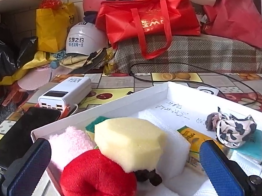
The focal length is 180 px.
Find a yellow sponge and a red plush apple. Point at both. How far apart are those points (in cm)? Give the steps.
Yellow sponge: pixel (130, 142), depth ≈ 13.8 cm
Red plush apple: pixel (98, 183), depth ≈ 13.2 cm
Offset across the image ≈ 4.3 cm
Depth offset = 13.8 − 13.2 = 0.6 cm
Total distance = √(offset across the image² + depth offset²) = √(4.3² + 0.6²) = 4.3 cm
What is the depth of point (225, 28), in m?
0.625
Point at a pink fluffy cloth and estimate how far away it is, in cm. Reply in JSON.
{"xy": [69, 142], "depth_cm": 19.4}
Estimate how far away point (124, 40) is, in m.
0.677
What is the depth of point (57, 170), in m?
0.179
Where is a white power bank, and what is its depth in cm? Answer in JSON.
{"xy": [66, 93], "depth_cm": 35.8}
